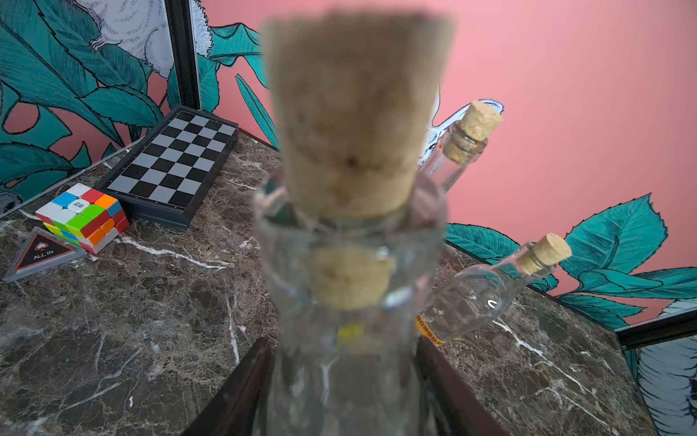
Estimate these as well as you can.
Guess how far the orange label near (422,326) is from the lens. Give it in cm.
The range from the camera to the orange label near (422,326) is 31.9 cm.
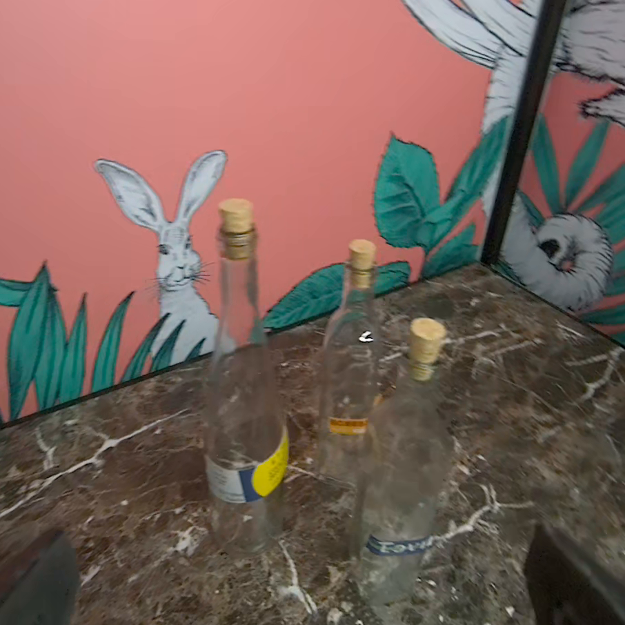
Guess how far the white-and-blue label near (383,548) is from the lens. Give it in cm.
The range from the camera to the white-and-blue label near (383,548) is 37.6 cm.
